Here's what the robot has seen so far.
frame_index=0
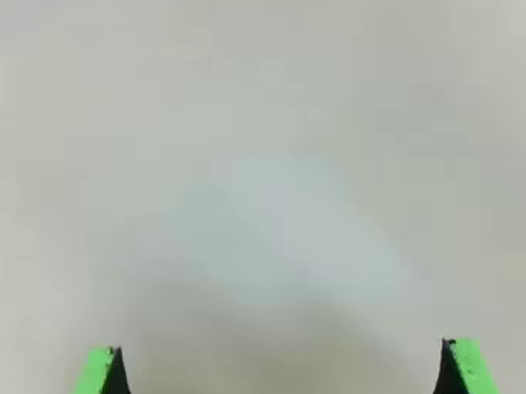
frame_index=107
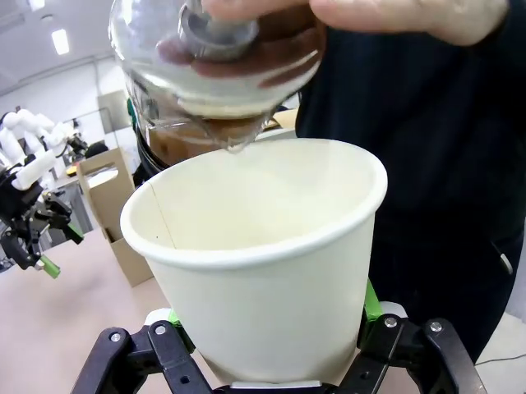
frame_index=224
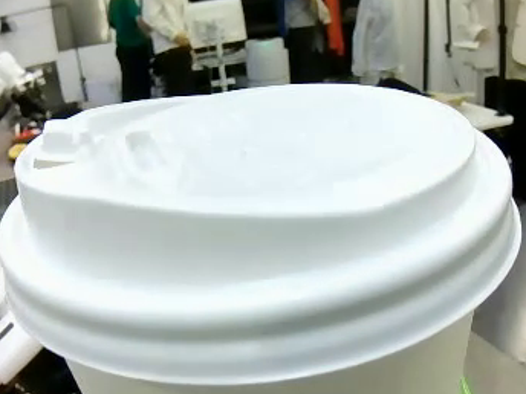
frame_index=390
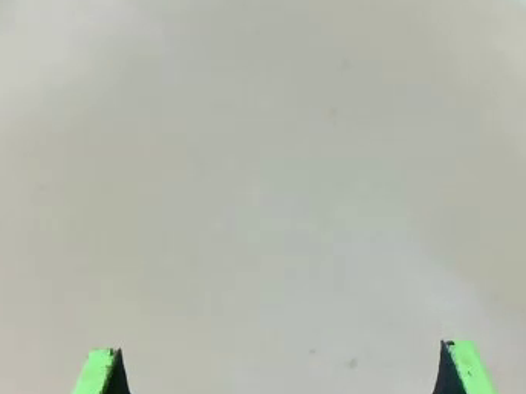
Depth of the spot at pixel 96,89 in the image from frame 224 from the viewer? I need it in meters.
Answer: 6.004
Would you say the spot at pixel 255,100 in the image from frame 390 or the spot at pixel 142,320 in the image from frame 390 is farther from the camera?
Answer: spot at pixel 255,100 in the image from frame 390
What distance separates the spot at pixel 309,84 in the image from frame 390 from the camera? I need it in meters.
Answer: 0.450
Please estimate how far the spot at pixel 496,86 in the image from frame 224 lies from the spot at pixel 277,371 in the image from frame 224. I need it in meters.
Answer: 3.128
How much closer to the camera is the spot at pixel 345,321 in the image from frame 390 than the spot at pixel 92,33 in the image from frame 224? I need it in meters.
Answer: 5.586
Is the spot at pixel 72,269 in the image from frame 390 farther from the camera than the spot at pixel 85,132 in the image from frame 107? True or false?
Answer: False
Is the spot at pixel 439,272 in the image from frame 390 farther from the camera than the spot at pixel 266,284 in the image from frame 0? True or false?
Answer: True
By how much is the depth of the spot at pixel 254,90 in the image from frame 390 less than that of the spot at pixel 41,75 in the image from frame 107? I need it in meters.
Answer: 3.982
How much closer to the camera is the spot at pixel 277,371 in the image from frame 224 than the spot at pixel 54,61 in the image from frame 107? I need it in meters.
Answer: 3.947
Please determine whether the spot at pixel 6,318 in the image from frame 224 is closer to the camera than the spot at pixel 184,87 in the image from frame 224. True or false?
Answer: True
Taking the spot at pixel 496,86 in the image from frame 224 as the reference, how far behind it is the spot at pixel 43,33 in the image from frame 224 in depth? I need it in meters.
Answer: 2.902
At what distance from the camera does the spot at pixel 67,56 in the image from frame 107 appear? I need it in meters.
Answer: 4.136
